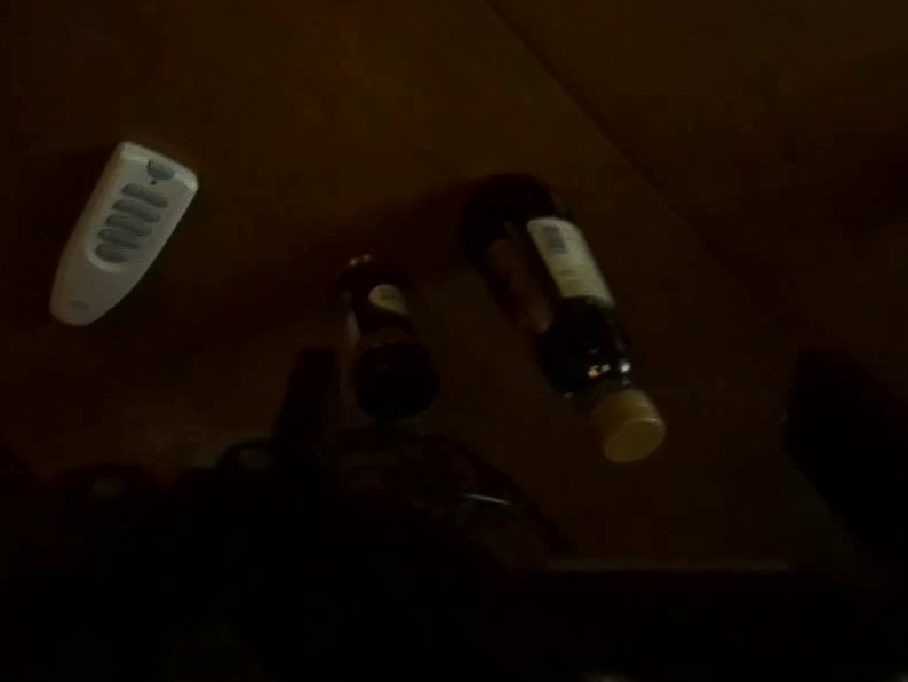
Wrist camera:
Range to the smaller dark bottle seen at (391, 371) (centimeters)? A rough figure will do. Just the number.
49
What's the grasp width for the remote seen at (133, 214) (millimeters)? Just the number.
49
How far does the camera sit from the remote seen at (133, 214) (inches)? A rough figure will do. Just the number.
19
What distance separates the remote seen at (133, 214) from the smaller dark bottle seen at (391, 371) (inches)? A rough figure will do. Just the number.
7
